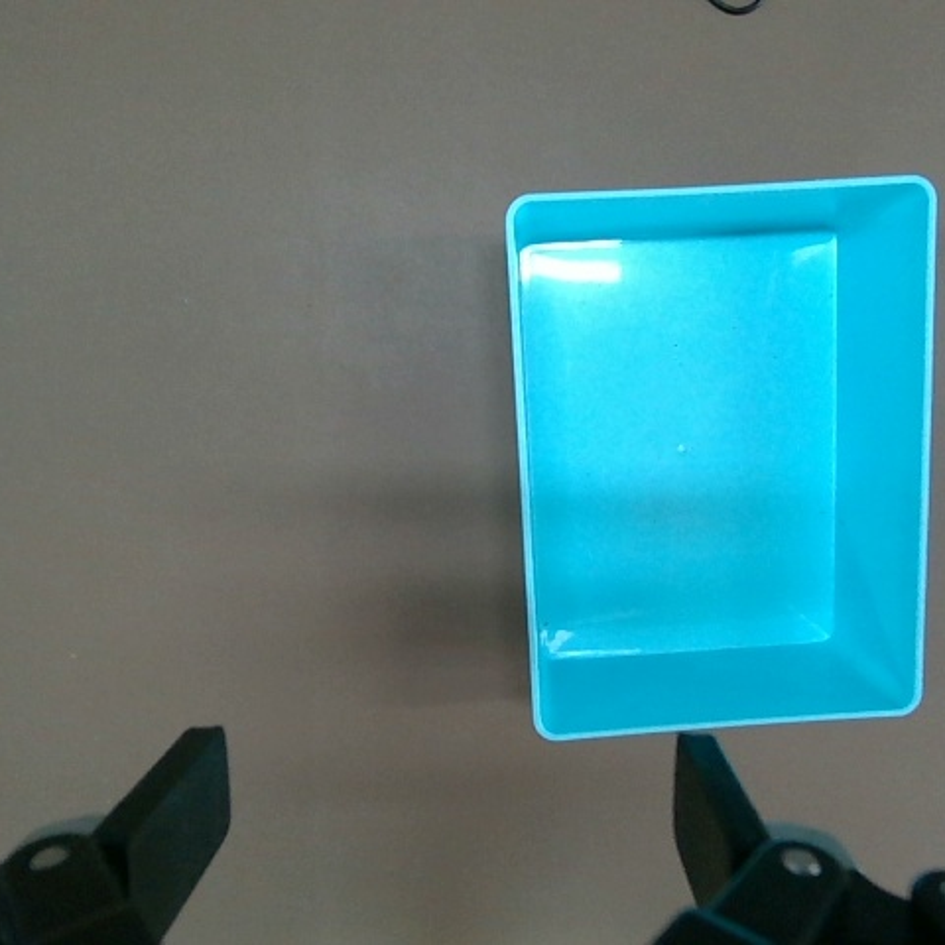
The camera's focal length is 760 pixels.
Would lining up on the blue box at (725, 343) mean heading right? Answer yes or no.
yes
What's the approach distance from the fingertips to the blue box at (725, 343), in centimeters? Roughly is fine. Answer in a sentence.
To be level with the blue box at (725, 343), the gripper must still advance 38 cm.
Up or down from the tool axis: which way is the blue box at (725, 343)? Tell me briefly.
It's up.
